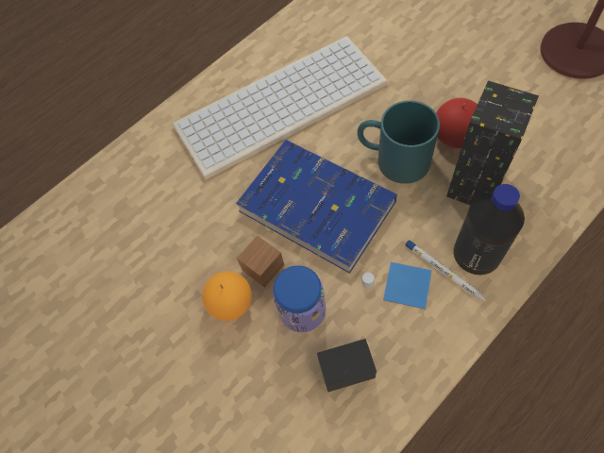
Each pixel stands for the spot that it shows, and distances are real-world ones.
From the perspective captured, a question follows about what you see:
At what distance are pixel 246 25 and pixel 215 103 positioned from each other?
131.1 cm

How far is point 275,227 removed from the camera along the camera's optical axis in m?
0.83

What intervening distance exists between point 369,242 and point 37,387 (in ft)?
1.69

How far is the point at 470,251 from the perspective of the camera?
0.74 metres

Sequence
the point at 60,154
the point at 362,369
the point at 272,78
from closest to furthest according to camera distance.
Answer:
the point at 362,369, the point at 272,78, the point at 60,154

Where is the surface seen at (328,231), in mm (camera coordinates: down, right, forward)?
(8, 40, 807)

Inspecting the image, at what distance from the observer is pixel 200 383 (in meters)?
0.74

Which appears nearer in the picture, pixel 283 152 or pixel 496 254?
pixel 496 254

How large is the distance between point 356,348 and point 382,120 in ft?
1.09

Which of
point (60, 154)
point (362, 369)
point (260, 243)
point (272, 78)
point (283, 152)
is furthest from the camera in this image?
point (60, 154)

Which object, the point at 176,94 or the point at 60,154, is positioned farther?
the point at 60,154

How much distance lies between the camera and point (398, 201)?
0.85 meters

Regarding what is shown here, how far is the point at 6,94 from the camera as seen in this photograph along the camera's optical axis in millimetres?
2061

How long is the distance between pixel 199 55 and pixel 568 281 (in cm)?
150.1

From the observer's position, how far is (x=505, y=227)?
26.43 inches

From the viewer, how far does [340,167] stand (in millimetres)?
857

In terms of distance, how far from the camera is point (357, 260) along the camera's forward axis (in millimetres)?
809

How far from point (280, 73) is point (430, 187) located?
338 millimetres

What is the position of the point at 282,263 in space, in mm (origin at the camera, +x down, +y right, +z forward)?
(55, -29, 807)

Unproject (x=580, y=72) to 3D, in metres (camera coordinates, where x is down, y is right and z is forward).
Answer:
(-0.260, 0.469, 0.916)

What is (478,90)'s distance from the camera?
0.94 meters

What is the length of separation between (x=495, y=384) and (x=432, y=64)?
2.945 ft
